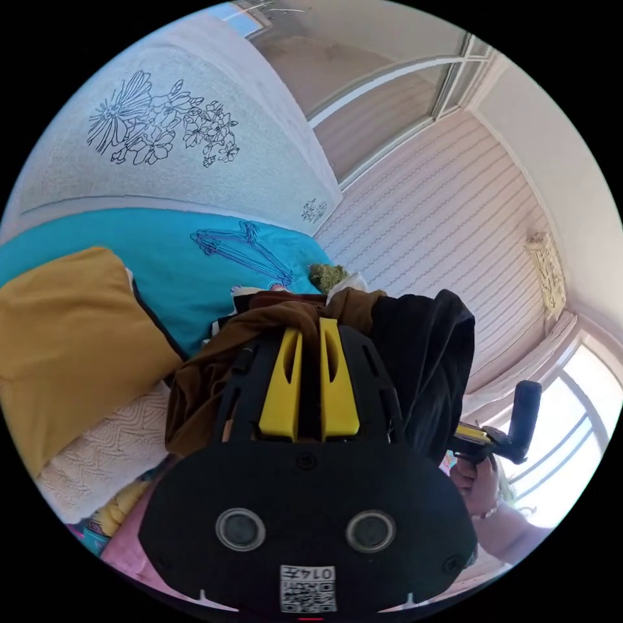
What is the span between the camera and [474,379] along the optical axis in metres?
1.58

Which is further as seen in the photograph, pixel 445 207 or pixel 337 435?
pixel 445 207

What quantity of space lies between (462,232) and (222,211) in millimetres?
1839

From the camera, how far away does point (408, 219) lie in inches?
50.97

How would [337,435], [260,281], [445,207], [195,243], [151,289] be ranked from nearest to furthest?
[337,435] < [151,289] < [195,243] < [260,281] < [445,207]

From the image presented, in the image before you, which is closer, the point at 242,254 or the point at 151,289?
the point at 151,289

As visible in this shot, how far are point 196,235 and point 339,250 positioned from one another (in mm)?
1261

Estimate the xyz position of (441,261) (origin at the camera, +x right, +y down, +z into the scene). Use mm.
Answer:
(1144, -510, 1362)

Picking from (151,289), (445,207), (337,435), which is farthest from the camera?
(445,207)

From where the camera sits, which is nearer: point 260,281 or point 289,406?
point 289,406

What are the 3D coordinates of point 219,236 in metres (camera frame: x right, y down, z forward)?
(-0.320, -0.277, 0.530)

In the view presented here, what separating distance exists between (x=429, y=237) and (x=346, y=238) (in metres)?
0.74

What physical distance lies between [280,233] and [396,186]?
1.13 meters

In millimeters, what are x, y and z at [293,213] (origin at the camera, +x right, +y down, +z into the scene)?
(-121, -592, 922)

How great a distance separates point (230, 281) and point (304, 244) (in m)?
0.77

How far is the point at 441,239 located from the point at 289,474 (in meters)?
1.84

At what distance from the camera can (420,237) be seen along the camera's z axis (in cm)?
132.9

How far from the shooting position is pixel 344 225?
1.42m

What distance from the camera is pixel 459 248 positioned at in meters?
1.27

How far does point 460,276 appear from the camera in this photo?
1.36m

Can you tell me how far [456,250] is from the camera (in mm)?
1289

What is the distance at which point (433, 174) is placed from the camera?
107.3 centimetres

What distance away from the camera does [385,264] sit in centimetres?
149.0
